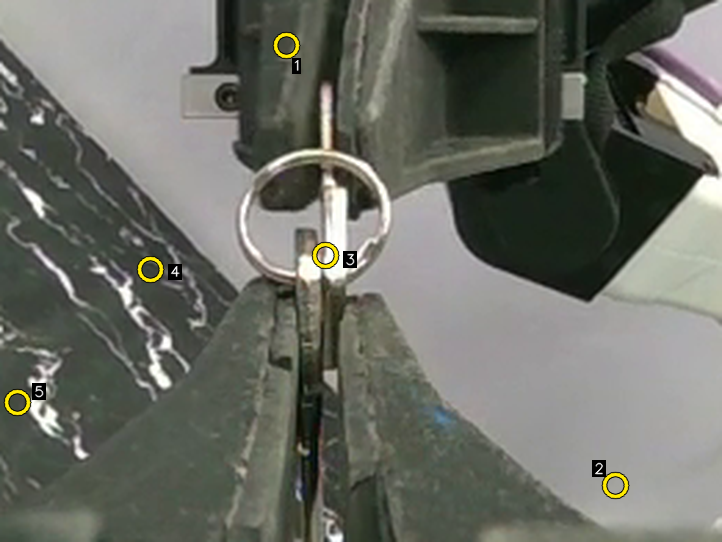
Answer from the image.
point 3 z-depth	14.4 centimetres.
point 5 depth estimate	72.9 centimetres.
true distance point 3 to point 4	77.2 centimetres.
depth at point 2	91.1 centimetres.
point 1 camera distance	16.0 centimetres.
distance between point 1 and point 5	61.2 centimetres.
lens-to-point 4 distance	90.0 centimetres.
